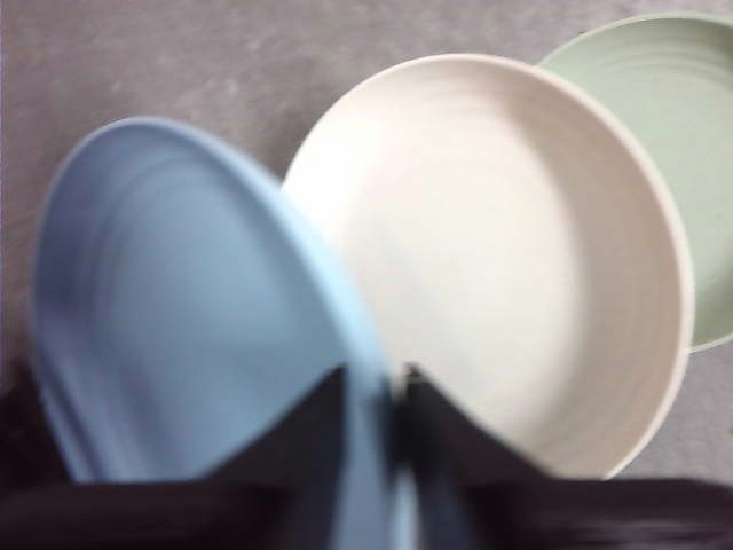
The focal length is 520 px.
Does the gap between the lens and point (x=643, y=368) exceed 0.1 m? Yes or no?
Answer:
yes
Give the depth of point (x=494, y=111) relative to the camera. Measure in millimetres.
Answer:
~224 mm
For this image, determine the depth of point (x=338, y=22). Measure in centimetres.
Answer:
~43.1 cm
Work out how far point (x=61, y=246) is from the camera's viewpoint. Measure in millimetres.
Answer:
~220 mm
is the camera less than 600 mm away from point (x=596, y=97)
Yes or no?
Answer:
yes
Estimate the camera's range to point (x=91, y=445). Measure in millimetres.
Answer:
~224 mm
